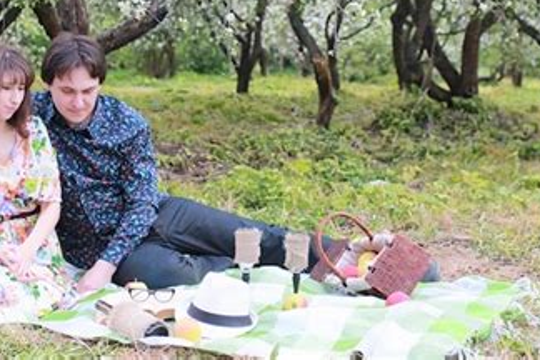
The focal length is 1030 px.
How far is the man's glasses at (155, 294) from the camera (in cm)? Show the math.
Edges: (127, 293), (176, 293)
True span ~ 19.8 cm
Span in the image = 176 - 127 = 49 px
Distance = focal length * true span / span in the image = 1030 * 19.8 / 49 = 416.2 cm
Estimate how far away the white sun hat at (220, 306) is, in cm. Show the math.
Edges: (175, 316), (256, 316)
True span ~ 30.5 cm
Span in the image = 256 - 175 = 81 px
Distance = focal length * true span / span in the image = 1030 * 30.5 / 81 = 387.8 cm
